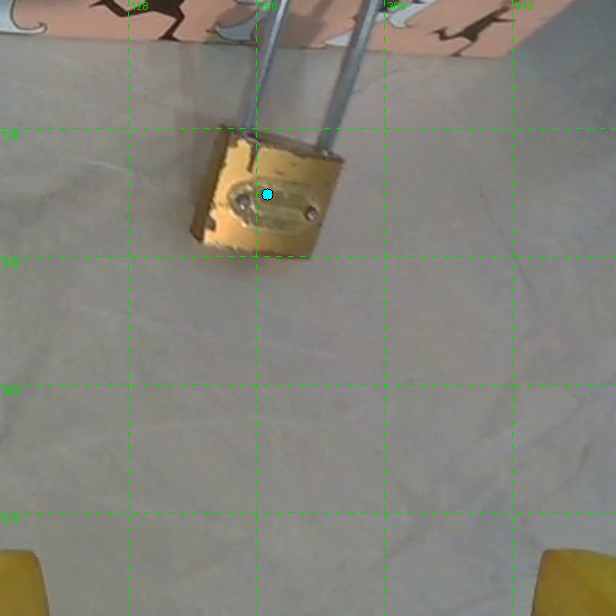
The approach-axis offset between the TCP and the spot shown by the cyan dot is 0.092 metres.
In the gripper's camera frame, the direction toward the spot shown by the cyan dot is up.
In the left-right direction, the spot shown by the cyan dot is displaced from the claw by 0.004 metres left.
